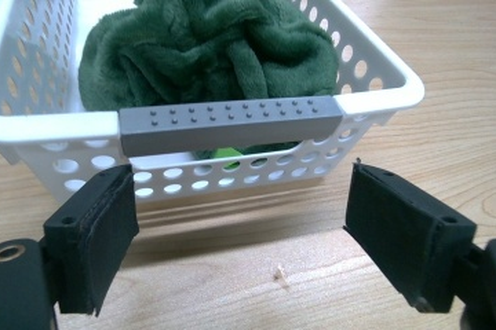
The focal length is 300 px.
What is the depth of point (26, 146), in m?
0.093
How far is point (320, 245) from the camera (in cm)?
15.9
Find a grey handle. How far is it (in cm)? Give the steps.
Pixel: (194, 127)
Edges: (122, 133), (342, 114)
Apparent span = sqrt((342 - 122)^2 + (133 - 114)^2) = 221 px
Real span: about 7.8 cm
Depth = focal length * real span / apparent span = 300 * 7.8 / 221 = 10.6 cm
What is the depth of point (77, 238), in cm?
6.3
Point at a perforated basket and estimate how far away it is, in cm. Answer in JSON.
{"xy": [87, 139], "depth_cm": 9.4}
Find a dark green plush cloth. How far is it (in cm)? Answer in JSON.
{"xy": [175, 51], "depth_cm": 14.8}
